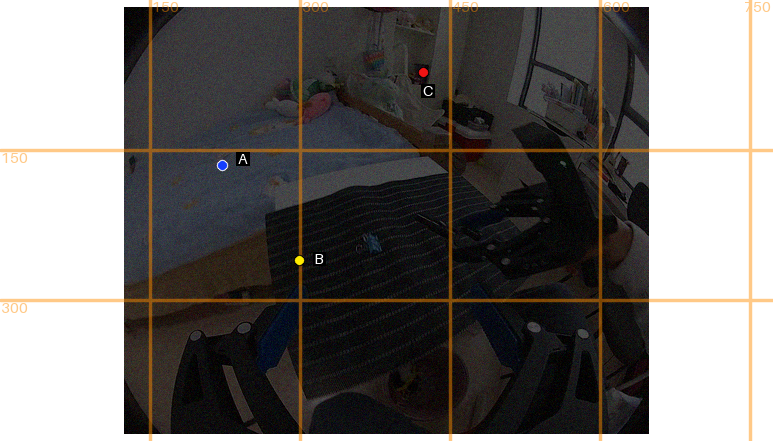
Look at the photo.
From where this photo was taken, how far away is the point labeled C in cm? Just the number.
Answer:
123.7
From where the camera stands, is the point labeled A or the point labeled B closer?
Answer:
point labeled B
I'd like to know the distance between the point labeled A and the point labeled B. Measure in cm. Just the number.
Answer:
68.9
